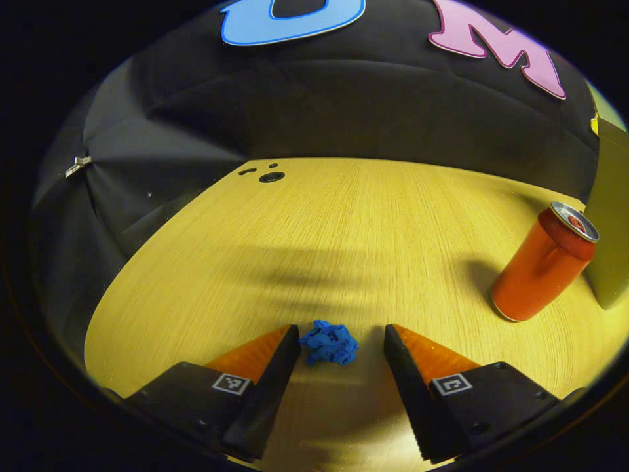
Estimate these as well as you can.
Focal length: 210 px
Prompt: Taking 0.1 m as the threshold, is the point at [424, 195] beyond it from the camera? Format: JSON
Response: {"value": true}

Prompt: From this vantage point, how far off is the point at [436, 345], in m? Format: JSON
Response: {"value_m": 0.092}

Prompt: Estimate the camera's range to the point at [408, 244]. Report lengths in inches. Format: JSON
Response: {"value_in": 8.6}

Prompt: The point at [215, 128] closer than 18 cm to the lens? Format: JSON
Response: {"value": false}

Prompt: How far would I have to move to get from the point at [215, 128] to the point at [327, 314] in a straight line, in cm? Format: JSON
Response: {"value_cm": 53.2}

